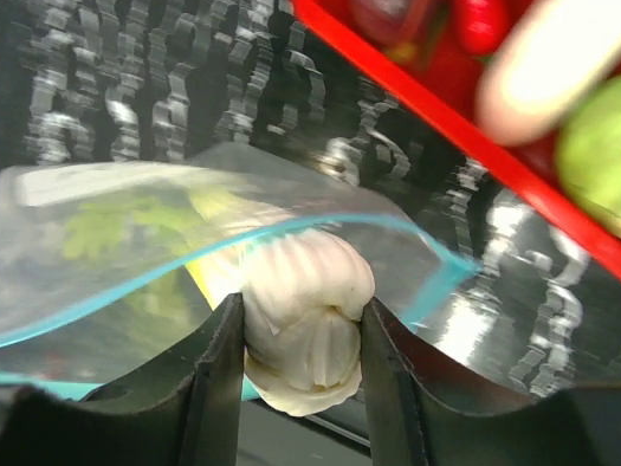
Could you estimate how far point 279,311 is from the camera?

5.1 inches

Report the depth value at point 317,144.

14.5 inches

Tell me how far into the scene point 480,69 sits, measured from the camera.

12.6 inches

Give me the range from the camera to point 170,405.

2.6 inches

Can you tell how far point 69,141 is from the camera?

17.9 inches

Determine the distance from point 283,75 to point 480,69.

5.9 inches

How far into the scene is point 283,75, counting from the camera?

14.7 inches

